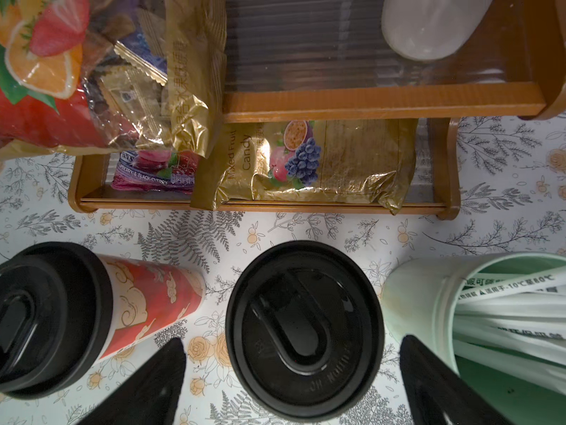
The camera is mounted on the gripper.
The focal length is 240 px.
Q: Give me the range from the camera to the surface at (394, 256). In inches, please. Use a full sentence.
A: The surface at (394, 256) lies at roughly 11.5 inches from the camera.
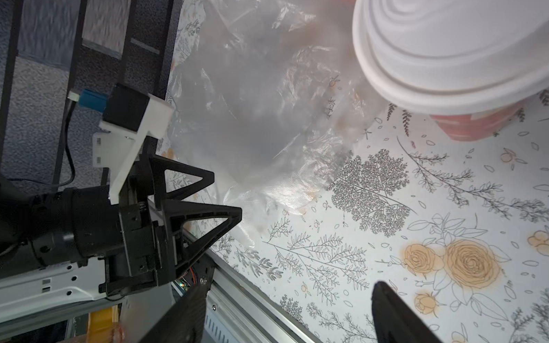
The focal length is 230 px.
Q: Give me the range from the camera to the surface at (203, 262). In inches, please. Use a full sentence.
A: The surface at (203, 262) lies at roughly 18.1 inches from the camera.
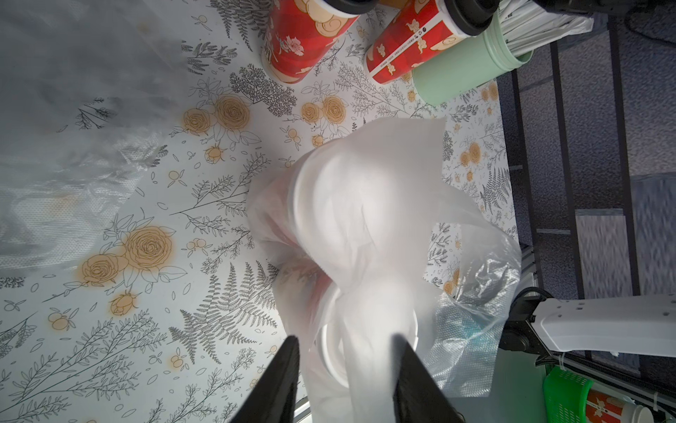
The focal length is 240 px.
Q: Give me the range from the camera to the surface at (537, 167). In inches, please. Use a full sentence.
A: The surface at (537, 167) lies at roughly 24.5 inches from the camera.
